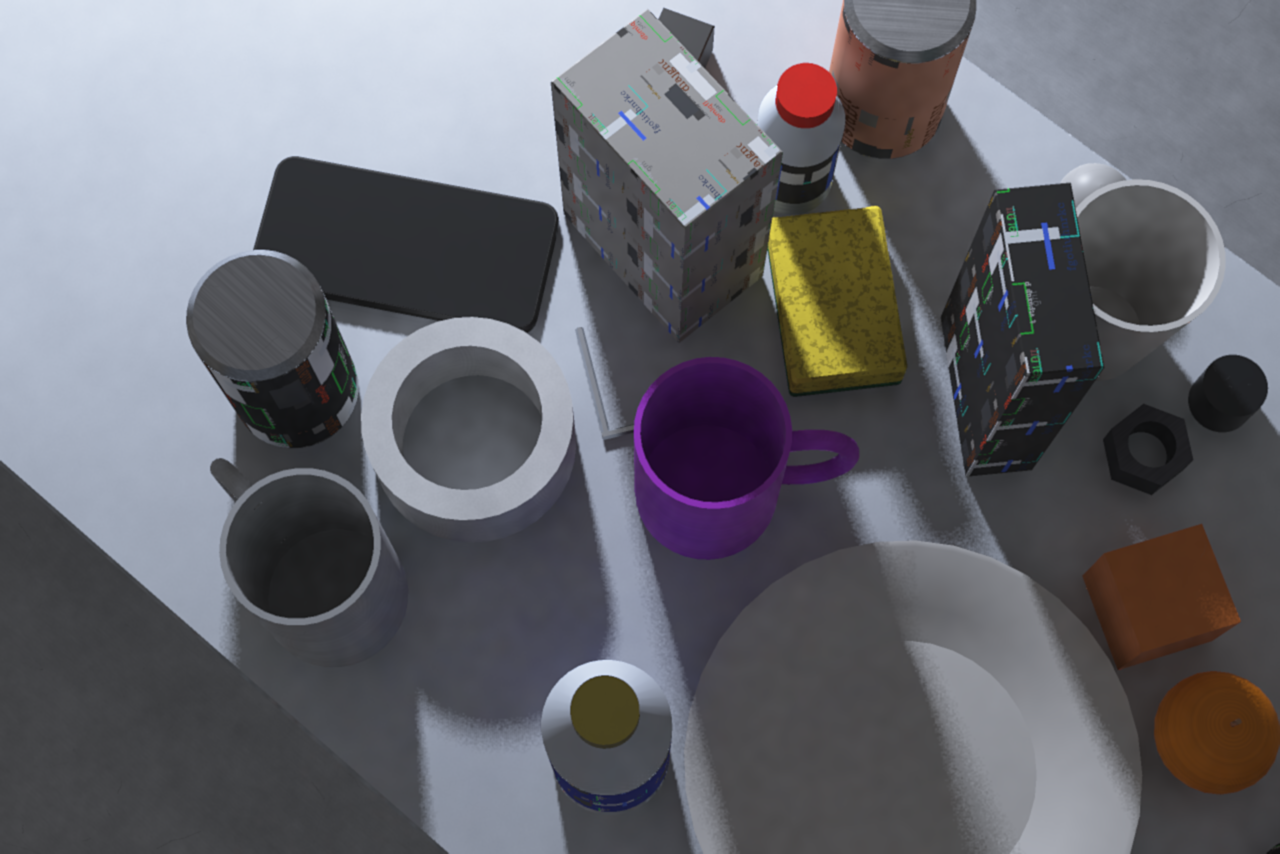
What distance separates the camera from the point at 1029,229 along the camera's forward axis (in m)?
0.887

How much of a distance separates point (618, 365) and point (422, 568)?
0.150m

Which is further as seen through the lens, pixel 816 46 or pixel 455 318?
pixel 816 46

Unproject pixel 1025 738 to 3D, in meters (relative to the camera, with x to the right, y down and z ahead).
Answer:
(0.193, 0.156, 0.988)

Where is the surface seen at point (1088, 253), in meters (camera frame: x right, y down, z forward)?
(0.232, -0.090, 1.019)

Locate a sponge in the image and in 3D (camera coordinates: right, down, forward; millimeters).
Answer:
[836,302], at (103, -65, 1031)

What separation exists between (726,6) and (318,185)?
25.0cm

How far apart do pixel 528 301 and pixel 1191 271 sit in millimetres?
341

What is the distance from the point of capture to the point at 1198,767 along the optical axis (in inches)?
37.14

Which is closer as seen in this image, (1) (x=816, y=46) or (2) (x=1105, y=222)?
(2) (x=1105, y=222)

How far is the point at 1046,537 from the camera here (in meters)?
1.022

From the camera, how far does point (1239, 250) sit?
1.820 meters

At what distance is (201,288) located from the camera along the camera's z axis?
932mm

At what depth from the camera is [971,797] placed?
97.9 centimetres

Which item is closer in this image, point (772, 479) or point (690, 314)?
point (772, 479)

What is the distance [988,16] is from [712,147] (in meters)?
1.057

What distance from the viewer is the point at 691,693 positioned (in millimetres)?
999

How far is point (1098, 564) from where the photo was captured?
98.2 cm
